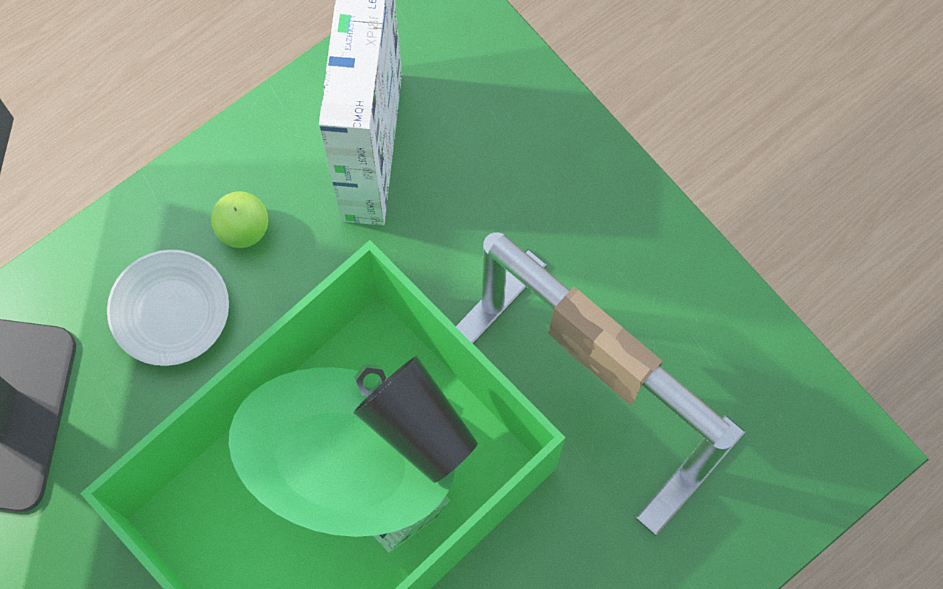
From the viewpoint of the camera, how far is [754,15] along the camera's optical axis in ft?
9.465

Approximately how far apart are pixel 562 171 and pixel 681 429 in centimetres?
34.7

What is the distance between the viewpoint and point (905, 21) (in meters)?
2.882

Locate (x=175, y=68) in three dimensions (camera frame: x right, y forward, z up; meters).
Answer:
(-0.579, 2.843, 0.442)

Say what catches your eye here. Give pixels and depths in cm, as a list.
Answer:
- nut (366, 372): 159.8 cm
- plate (168, 307): 171.6 cm

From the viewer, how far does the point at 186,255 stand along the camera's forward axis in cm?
171.7

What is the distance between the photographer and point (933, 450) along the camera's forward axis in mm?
2618

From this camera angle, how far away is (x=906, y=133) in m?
2.808

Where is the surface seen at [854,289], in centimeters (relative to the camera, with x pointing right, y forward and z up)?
(71.6, 271.0, 0.9)

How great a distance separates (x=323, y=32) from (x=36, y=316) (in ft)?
4.249

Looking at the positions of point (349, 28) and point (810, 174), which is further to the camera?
point (810, 174)

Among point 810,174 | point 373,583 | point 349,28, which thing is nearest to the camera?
point 349,28

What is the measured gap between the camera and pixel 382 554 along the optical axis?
1630 millimetres

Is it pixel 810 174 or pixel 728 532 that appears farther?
pixel 810 174

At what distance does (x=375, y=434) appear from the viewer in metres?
1.591

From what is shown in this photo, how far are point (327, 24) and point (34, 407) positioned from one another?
1.391 m

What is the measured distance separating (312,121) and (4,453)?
0.536 m

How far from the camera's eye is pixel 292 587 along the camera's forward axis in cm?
161.8
